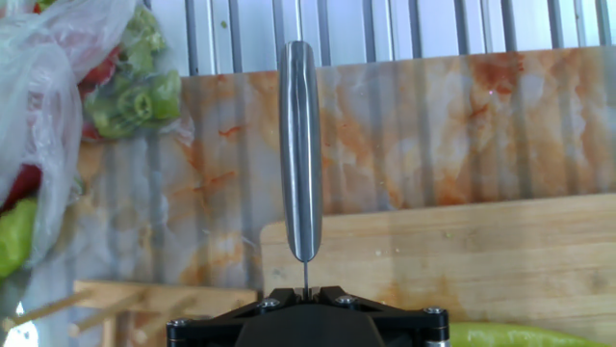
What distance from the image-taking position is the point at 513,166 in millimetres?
375

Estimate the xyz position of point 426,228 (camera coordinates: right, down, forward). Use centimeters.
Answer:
(9.5, 4.1, 35.9)

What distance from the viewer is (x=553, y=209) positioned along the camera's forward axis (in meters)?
0.35

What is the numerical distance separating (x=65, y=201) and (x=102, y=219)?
0.147 ft

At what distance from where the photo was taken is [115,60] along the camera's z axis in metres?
0.37

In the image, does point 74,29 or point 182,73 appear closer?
point 74,29

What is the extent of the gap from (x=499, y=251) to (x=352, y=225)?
0.12m

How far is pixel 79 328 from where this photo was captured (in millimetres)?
282

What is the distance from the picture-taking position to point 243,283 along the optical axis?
383mm

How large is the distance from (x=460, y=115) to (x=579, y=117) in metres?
0.10

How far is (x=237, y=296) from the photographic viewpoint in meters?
0.37

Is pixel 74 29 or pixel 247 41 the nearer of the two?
pixel 74 29

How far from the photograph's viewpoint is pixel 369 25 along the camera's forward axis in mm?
390

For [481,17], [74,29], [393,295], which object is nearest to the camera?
[74,29]

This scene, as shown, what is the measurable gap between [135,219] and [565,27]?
0.42 metres

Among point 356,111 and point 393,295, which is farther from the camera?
point 356,111

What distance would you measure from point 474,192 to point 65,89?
0.32m

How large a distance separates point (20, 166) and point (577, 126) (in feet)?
1.56

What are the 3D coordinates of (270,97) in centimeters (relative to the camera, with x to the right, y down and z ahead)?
(-3.7, -7.3, 39.0)

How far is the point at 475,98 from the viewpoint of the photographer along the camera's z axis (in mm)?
380

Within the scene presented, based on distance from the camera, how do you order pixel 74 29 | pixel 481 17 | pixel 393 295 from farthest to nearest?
pixel 481 17
pixel 393 295
pixel 74 29

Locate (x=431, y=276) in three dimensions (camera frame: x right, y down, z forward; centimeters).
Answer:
(9.8, 7.9, 35.6)

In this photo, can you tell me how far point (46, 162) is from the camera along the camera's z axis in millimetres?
326
